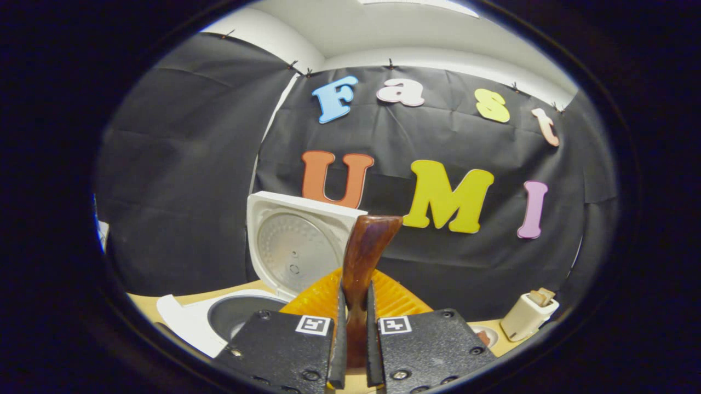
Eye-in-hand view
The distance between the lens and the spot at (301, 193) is 832 millimetres.
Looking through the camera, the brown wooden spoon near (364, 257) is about 99 millimetres away.
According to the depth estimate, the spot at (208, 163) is 654 millimetres from the camera.
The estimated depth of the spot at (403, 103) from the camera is 706 millimetres.
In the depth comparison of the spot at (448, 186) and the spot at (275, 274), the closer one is the spot at (275, 274).
